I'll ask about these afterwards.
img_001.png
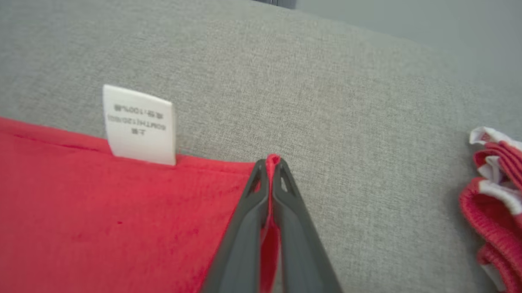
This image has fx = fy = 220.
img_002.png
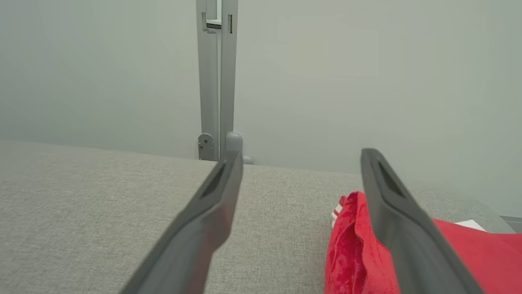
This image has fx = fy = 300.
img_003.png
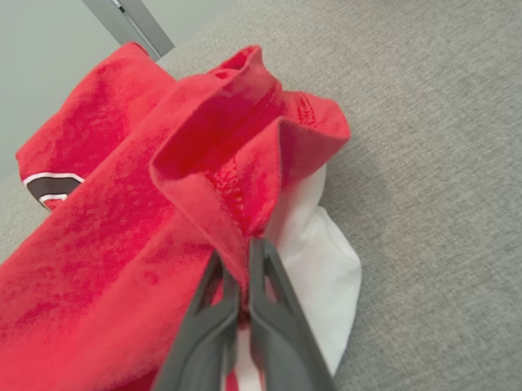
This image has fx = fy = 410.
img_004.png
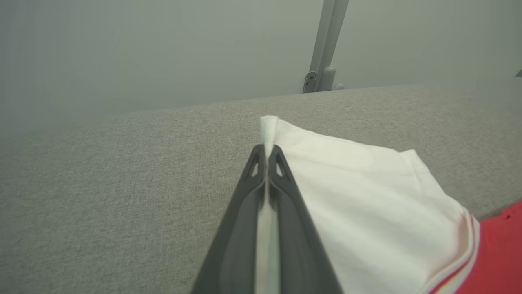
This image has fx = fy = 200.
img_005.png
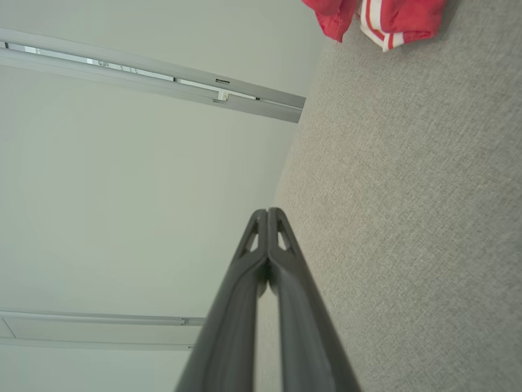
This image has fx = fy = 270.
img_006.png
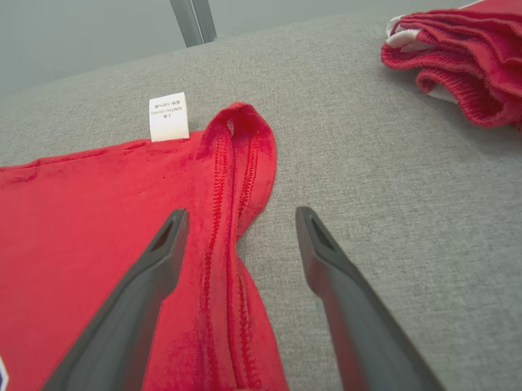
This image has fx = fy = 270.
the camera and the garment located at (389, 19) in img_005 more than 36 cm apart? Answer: no
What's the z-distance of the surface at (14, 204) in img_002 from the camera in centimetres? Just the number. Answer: 30.7
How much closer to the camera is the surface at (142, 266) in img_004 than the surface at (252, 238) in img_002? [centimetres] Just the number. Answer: 16.6
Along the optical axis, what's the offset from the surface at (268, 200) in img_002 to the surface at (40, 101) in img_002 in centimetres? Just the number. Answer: 35.0
